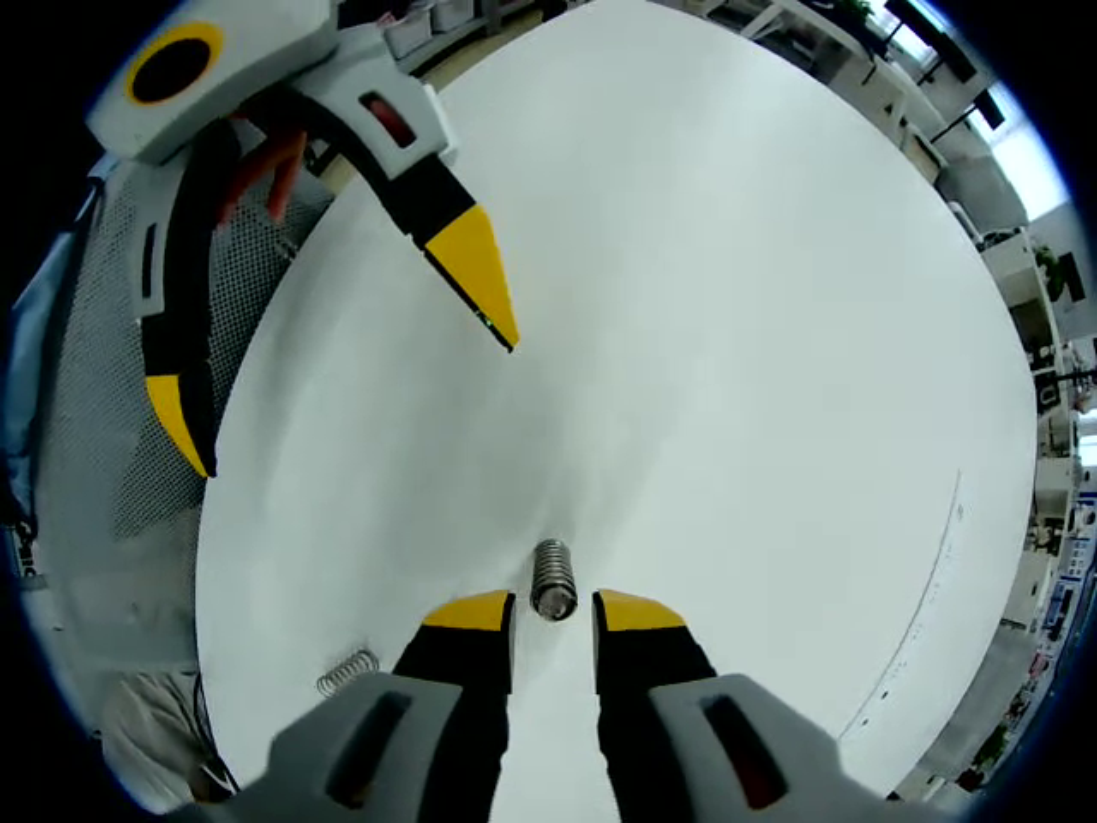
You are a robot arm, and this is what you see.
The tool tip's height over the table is 1.6 inches.
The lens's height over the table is 6.7 inches.
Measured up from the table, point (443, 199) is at 3.3 inches.
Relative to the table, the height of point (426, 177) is 3.5 inches.
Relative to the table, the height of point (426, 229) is 3.2 inches.
